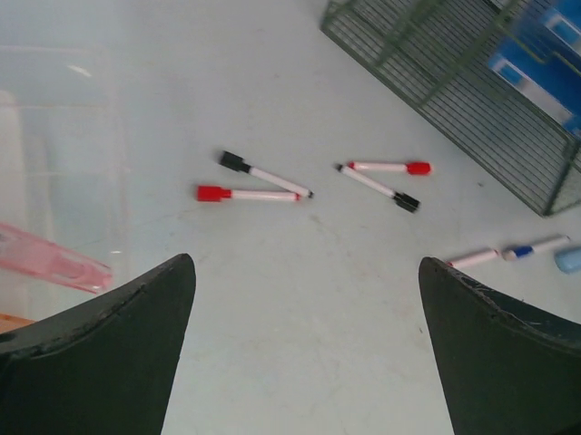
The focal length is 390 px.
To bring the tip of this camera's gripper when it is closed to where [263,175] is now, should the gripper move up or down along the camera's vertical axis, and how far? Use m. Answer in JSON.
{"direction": "up", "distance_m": 0.063}

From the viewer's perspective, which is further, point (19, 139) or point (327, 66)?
point (327, 66)

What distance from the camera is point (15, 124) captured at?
1.011 ft

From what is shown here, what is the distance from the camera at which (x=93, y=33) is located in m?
0.435

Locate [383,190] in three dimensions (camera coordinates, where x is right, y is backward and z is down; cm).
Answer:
(10.8, -44.5, -3.1)

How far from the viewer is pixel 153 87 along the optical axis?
430 mm

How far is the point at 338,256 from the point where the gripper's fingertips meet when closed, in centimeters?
26.7

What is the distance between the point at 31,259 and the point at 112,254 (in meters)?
0.100

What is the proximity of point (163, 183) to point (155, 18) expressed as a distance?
0.213 metres

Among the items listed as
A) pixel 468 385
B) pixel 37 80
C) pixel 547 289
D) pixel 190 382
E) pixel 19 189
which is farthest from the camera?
pixel 547 289

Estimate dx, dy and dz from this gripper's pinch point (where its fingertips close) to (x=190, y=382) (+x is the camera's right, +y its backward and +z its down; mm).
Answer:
(-91, -188, 124)

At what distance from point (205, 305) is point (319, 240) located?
0.434ft

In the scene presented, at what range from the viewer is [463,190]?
19.06 inches

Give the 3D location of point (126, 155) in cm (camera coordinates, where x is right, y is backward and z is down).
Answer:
(-16.3, -39.6, -6.2)

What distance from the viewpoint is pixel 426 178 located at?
0.476 metres

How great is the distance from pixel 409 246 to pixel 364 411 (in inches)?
7.07

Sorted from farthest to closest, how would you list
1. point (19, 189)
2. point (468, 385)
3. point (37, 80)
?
point (37, 80) > point (19, 189) > point (468, 385)

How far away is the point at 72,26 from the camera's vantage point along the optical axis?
432 mm

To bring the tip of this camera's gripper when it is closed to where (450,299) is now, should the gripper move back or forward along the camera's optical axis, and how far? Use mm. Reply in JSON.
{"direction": "back", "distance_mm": 36}

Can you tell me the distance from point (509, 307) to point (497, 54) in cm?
43.0

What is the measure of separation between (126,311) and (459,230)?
17.27 inches

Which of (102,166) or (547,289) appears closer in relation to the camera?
(102,166)

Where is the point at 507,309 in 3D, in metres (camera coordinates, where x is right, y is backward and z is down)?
(0.051, -0.089, 0.022)

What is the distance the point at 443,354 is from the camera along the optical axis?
119mm

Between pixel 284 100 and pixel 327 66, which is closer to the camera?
pixel 284 100

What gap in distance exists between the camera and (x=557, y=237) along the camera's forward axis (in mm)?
491

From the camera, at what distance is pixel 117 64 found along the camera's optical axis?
1.406 ft
